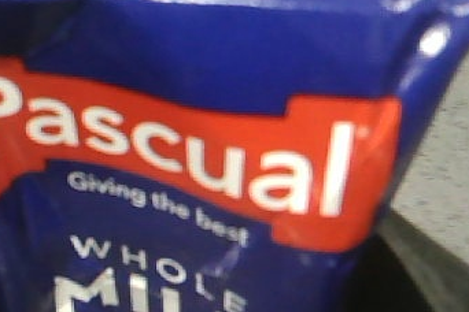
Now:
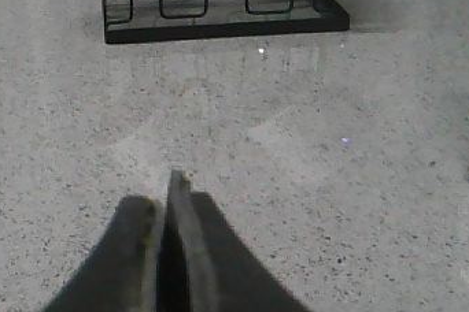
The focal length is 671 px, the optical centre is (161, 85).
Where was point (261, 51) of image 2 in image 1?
hidden
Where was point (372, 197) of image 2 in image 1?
out of view
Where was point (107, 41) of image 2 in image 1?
hidden
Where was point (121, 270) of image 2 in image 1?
on the gripper
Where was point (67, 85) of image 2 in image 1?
hidden
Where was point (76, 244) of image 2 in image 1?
out of view
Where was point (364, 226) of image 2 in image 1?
out of view
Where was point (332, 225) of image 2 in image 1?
out of view
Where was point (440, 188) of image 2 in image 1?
out of view
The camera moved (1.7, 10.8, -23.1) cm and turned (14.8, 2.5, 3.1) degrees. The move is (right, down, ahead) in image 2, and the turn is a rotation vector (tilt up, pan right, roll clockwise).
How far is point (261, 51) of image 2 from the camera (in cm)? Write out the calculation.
Match in image 1: hidden, so can't triangulate
Estimated depth ≈ 58.3 cm
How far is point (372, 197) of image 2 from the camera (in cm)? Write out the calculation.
Match in image 1: out of view, so can't triangulate
Estimated depth ≈ 38.9 cm
